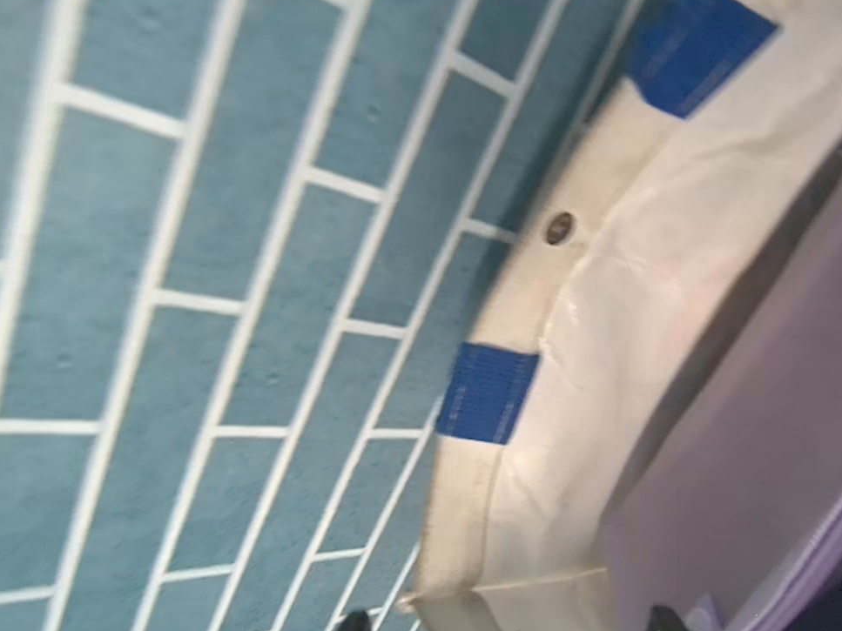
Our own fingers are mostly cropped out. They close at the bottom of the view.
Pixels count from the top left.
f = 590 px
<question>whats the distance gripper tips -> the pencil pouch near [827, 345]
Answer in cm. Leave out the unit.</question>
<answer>16.5</answer>
